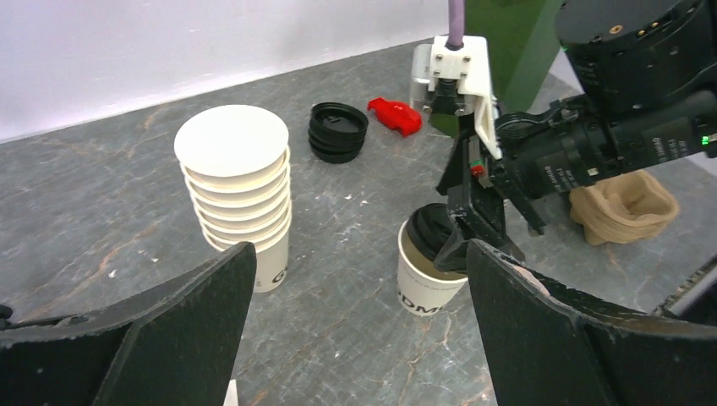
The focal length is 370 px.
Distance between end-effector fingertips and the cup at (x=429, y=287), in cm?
Looks like 23.1 centimeters.

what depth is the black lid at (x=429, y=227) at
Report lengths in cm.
The camera is 35.4 centimeters from the black lid at (x=429, y=227).

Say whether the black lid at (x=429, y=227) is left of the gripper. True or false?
false

